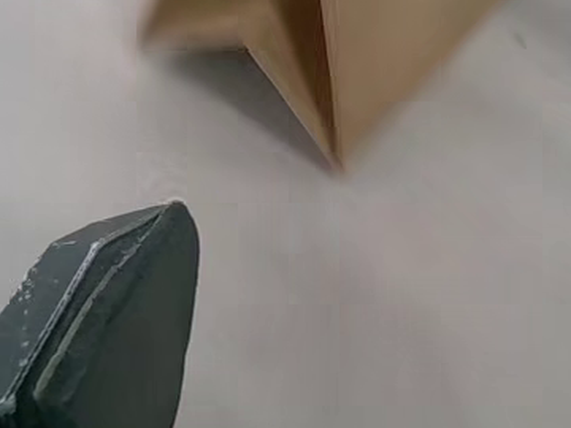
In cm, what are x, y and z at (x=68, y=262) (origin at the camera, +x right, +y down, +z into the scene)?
(-2.4, 0.5, 7.3)

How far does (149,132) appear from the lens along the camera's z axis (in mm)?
179

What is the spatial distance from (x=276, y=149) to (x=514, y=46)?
121 mm

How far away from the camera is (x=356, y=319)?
0.15 m

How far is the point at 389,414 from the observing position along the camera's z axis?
0.13 m

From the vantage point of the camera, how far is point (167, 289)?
0.09 m

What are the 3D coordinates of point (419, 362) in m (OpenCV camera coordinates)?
(0.031, 0.034, 0.144)

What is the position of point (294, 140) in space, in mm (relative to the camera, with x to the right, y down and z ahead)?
(3, -22, 186)

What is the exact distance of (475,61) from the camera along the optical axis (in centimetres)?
22.9

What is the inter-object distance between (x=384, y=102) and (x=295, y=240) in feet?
0.18

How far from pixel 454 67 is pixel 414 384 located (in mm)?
130

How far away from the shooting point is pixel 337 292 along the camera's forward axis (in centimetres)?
15.4

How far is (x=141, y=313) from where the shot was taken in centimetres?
7.5

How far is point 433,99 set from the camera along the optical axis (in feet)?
0.69

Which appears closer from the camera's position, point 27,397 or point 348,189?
point 27,397

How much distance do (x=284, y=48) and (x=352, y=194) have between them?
0.147 feet

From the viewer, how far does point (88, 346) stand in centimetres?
6.5

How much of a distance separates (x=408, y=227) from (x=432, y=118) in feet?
0.16

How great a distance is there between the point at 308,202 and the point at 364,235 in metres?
0.02
